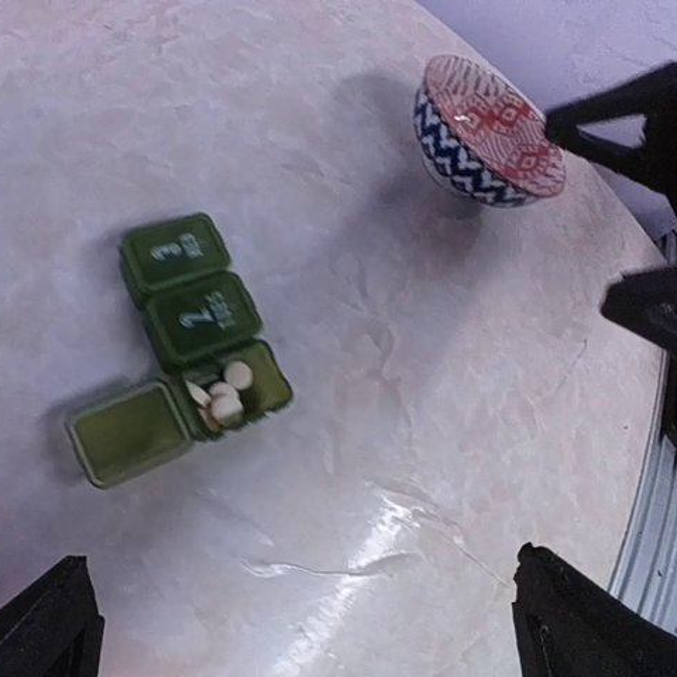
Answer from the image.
**Is the patterned bowl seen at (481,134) found on the right side of the jaws from the camera's view? (yes/no)**
Yes.

**How far is the patterned bowl beyond where the jaws currently end, along the gripper axis (cm)?**
29.6

